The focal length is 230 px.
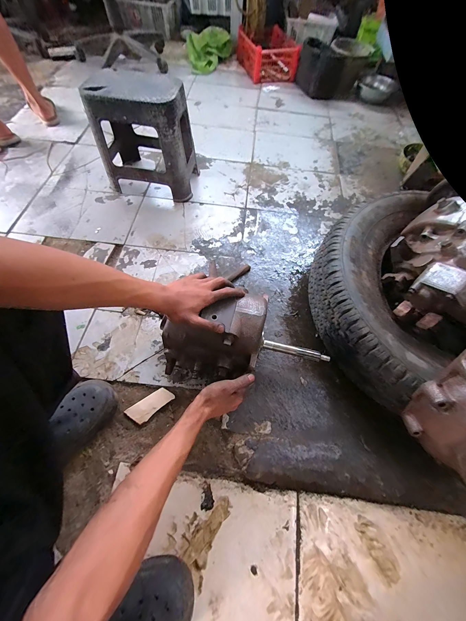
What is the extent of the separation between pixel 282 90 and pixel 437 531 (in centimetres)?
195.8

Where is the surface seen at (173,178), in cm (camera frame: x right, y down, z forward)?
(-21.1, -46.6, 81.0)

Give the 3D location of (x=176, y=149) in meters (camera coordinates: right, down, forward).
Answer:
(-0.182, -0.523, 0.748)

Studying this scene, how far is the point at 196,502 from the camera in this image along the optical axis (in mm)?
489

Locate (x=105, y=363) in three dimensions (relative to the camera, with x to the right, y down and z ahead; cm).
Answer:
(-33.1, 13.7, 59.7)

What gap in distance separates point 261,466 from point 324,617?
0.261 meters

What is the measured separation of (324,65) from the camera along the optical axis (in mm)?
1193

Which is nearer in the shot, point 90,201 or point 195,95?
point 90,201

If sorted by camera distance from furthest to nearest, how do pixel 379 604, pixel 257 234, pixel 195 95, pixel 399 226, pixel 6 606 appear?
pixel 195 95, pixel 257 234, pixel 399 226, pixel 379 604, pixel 6 606

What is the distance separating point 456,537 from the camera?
1.566 ft

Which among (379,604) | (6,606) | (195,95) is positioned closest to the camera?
(6,606)

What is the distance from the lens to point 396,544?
1.568 ft

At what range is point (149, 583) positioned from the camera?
386 millimetres

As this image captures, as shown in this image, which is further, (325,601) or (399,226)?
(399,226)

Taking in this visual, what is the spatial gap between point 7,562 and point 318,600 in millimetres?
520

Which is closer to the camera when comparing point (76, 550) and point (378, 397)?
point (76, 550)

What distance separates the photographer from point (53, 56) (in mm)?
1395

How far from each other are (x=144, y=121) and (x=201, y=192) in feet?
0.948

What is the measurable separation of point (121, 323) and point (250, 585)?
2.081ft

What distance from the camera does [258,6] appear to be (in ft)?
4.656

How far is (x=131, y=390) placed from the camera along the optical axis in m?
0.582

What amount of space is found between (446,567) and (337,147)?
145.7cm

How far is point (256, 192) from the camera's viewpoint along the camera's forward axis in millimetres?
940
